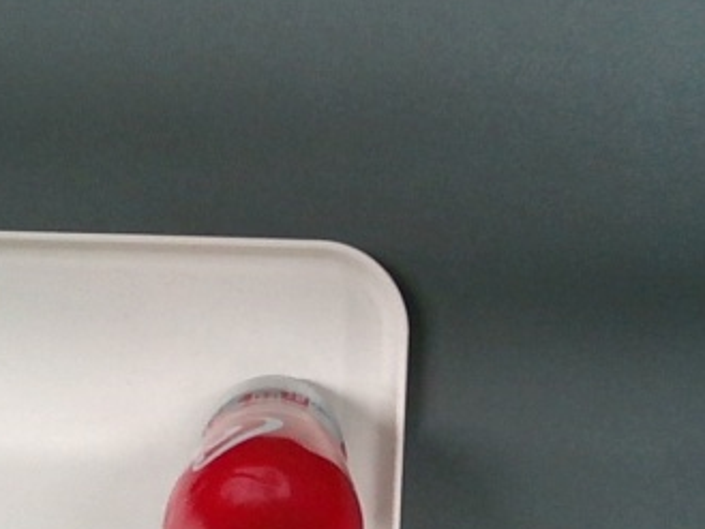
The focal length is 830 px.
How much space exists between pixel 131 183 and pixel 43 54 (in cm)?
6.5

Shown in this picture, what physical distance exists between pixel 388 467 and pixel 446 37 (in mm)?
170

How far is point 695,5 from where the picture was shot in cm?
34.0

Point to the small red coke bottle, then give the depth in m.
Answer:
(262, 525), 0.177 m

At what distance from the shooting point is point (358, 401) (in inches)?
12.61

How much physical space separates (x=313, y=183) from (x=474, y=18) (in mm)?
90

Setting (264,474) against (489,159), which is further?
(489,159)

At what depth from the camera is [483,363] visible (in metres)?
0.32

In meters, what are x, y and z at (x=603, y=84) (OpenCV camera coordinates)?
(0.096, -0.069, 0.337)

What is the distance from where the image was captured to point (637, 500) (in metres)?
0.32

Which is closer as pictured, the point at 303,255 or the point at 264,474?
the point at 264,474

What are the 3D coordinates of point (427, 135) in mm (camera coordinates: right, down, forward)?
(29, -50, 334)

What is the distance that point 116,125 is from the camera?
335mm

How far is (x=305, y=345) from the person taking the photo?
0.32m

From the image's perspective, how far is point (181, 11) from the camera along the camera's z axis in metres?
0.34

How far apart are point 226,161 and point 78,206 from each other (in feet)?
0.21

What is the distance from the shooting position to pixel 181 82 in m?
0.34
